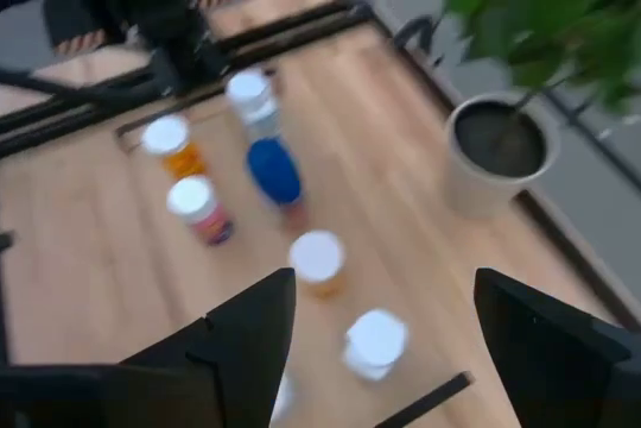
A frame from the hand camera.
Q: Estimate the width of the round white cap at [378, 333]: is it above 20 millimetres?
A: yes
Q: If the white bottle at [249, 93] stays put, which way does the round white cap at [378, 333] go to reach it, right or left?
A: left
